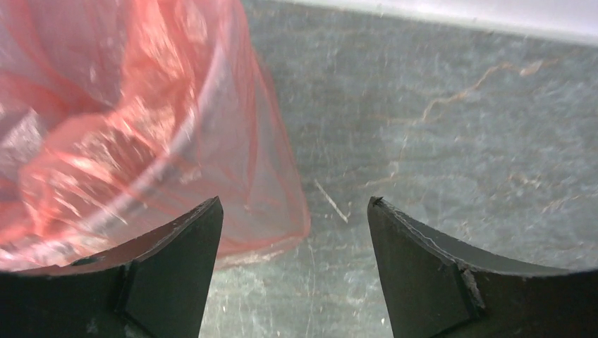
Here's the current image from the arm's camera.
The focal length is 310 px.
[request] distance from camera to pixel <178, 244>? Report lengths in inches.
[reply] 3.7
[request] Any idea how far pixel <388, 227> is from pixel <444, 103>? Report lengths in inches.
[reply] 14.6
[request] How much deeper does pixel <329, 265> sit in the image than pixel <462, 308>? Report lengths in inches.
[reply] 12.2
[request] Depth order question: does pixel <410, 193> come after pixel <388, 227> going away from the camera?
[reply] yes
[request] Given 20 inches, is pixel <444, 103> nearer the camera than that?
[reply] yes
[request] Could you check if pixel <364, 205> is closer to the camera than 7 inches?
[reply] no
